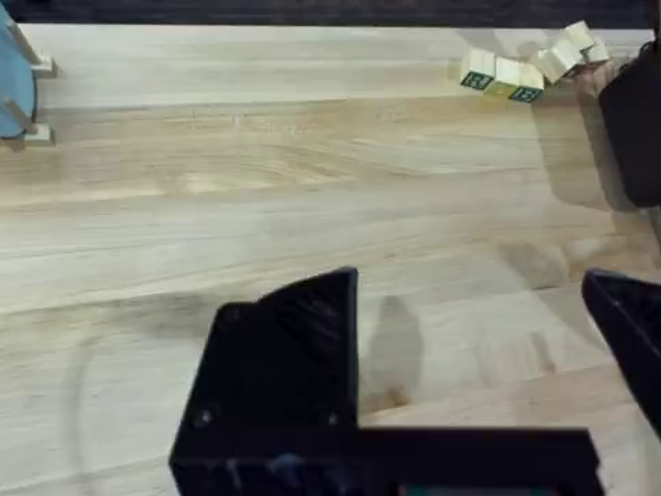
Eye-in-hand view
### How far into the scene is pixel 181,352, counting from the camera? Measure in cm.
45 centimeters

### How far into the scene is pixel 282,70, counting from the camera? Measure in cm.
54 centimeters

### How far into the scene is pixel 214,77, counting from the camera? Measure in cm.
52 centimeters

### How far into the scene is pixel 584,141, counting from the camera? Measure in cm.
59 centimeters

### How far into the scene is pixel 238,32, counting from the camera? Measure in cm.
54 centimeters

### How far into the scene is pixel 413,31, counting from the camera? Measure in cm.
59 centimeters

